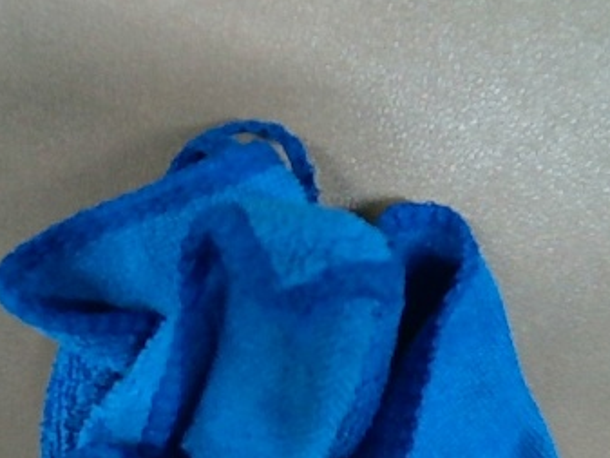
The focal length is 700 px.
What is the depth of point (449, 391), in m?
0.132
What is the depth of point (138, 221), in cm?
11.6
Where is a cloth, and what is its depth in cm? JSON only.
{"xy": [290, 422], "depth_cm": 11.1}
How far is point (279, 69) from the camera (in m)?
0.135
